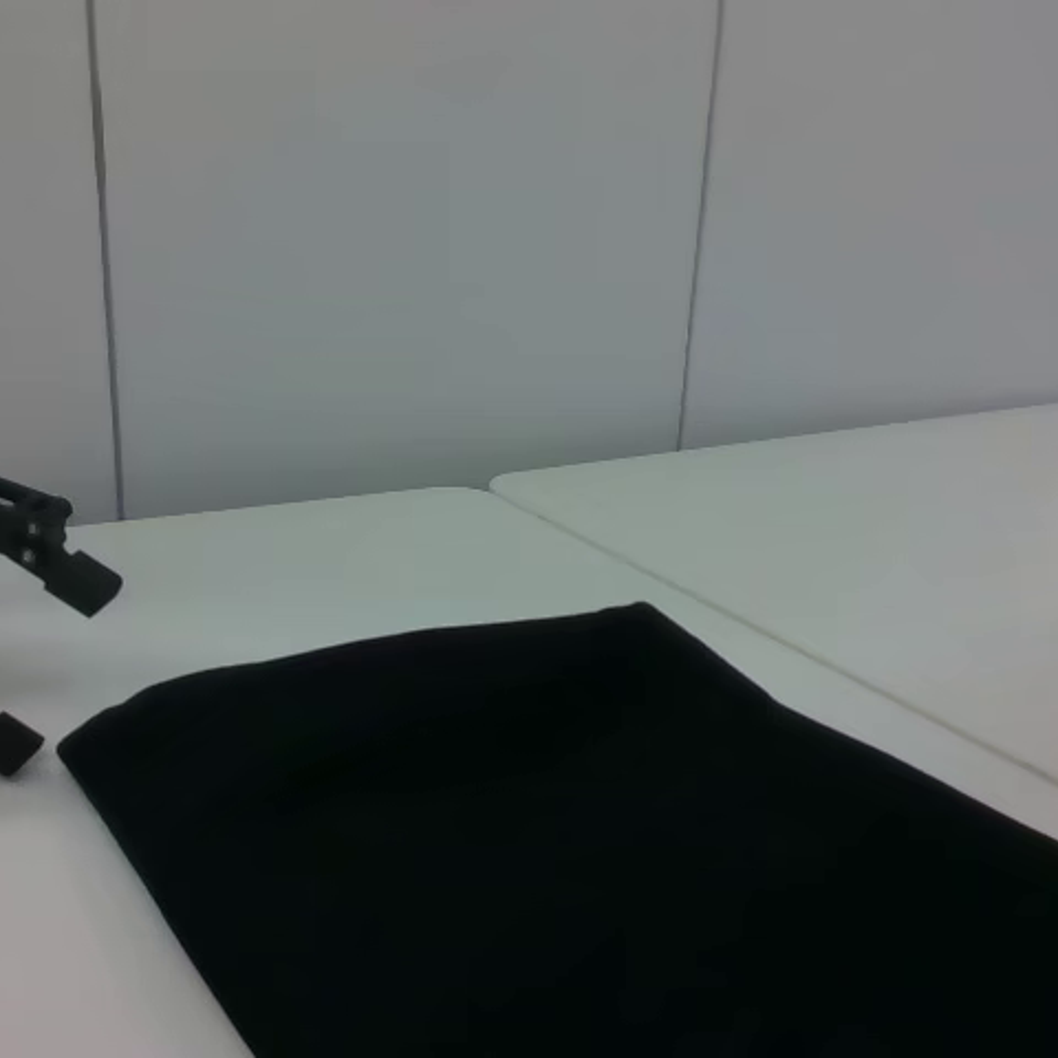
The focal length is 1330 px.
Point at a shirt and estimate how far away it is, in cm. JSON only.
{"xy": [591, 838], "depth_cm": 42.7}
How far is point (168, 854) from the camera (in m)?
0.400
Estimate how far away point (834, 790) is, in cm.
46.3
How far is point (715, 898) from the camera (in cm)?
39.9
